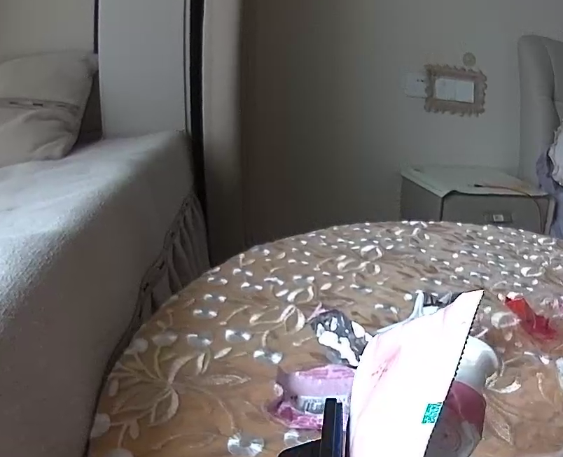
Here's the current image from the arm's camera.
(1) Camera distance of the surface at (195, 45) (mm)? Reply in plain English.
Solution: Close to 1048 mm.
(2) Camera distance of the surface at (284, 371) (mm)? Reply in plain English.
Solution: Close to 325 mm.
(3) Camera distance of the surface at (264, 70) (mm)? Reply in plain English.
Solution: Close to 1450 mm.
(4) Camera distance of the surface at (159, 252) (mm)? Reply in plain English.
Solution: Close to 614 mm.
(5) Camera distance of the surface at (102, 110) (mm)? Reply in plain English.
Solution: Close to 1079 mm.
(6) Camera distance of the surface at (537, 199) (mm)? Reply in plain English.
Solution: Close to 1327 mm.
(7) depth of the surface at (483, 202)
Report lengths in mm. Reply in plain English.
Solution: It's 1308 mm away.
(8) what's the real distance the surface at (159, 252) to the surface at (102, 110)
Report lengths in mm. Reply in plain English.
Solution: Around 667 mm.
